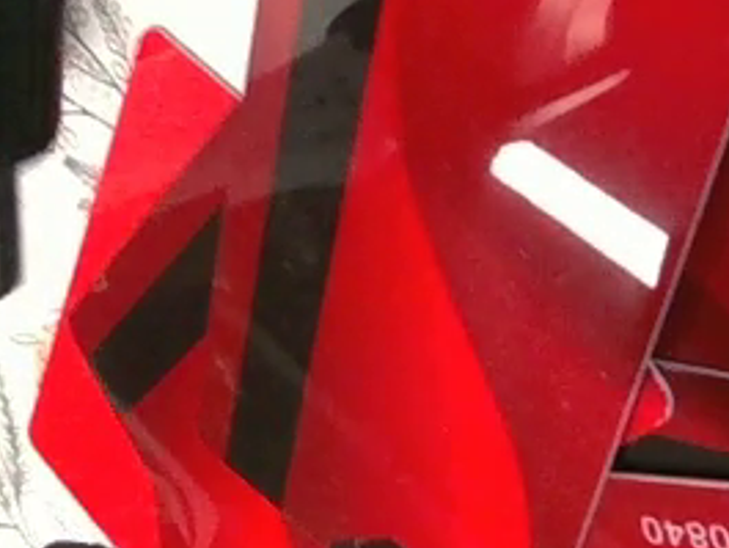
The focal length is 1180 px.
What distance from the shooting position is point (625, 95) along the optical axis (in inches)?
4.14

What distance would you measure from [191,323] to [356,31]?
0.165ft

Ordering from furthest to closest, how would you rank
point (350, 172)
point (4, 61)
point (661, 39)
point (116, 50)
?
1. point (116, 50)
2. point (350, 172)
3. point (661, 39)
4. point (4, 61)

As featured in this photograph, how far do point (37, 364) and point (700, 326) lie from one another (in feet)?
0.388

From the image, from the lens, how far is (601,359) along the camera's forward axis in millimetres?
115

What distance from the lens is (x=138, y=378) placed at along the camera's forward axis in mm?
168

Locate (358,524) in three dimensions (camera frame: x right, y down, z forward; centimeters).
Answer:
(-0.1, 2.9, 14.2)

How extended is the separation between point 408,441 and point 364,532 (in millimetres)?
16

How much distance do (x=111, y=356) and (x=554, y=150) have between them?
0.085 meters

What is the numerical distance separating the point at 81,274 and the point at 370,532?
2.41 inches

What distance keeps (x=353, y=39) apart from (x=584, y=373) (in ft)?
0.132

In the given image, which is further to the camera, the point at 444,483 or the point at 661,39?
the point at 444,483

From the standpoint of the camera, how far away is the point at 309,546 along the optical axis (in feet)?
0.495

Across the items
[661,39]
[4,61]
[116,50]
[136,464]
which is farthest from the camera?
[136,464]

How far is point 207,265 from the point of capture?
0.148 metres

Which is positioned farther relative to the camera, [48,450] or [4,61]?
[48,450]

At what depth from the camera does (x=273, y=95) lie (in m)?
0.133

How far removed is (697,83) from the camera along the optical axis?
10.1cm

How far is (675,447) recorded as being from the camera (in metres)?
0.113

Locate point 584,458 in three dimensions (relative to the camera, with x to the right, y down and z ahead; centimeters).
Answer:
(2.1, 1.8, 11.9)

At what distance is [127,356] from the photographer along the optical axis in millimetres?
169

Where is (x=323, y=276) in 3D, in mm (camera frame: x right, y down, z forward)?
(-5, 0, 135)

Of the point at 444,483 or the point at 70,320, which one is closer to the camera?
the point at 444,483
